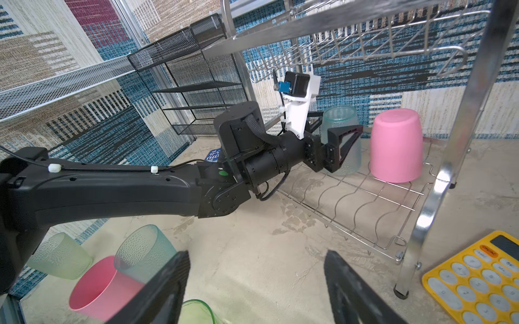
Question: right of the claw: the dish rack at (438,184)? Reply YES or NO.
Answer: YES.

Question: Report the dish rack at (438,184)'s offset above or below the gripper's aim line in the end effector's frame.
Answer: 2.1 centimetres down.

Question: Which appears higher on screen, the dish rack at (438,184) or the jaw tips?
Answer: The dish rack at (438,184).

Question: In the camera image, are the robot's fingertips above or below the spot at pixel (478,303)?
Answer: Above.

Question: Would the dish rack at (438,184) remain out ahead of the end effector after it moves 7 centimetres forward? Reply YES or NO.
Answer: YES.

